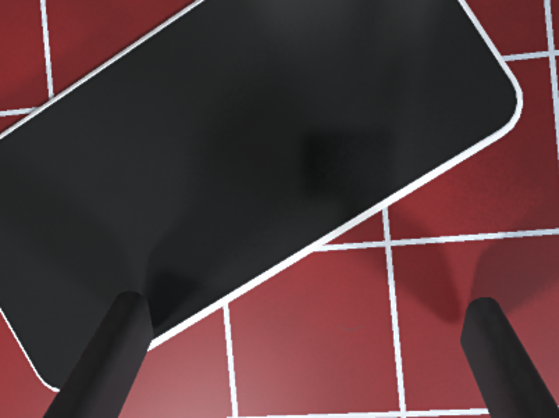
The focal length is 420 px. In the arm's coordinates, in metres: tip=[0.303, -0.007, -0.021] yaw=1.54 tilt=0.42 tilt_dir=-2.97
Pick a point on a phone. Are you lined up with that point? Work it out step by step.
Phone: pixel (232, 139)
Spot straight below the gripper: (310, 306)
Offset right in the image ≈ -0.021 m
Offset up in the image ≈ 0.046 m
Image right, in the arm's axes = (cos(yaw), sin(yaw)) = (cos(1.54), sin(1.54)) = (0.031, 1.000)
Image up, in the arm's axes = (-sin(yaw), cos(yaw)) = (-1.000, 0.031)
Move = offset right · image right + offset up · image up = -0.021 · (0.031, 1.000) + 0.046 · (-1.000, 0.031) = (-0.047, -0.020) m
New position = tip + move = (0.303, -0.007) + (-0.047, -0.020) = (0.256, -0.027) m
Distance to move = √((-0.047)² + (-0.020)²) = 0.051 m
Lined up (within 0.02 m)? 0.051 ≥ 0.02, so no
